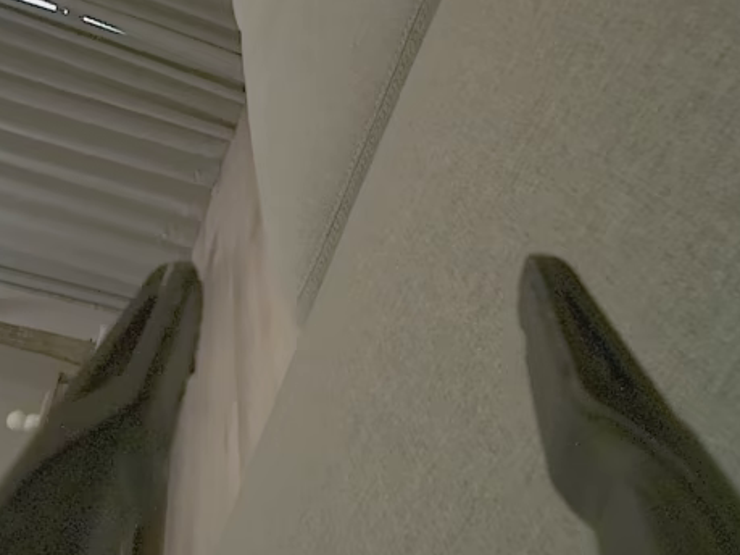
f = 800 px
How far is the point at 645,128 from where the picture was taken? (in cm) Around 20.6 cm.
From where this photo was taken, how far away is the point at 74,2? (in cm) Around 346.5 cm.
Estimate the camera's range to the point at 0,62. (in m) Around 3.536 m.
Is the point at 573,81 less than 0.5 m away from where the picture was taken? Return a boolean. True
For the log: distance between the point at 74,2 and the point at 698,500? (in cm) Around 386.6 cm.
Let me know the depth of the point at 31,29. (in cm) Around 349.2 cm.
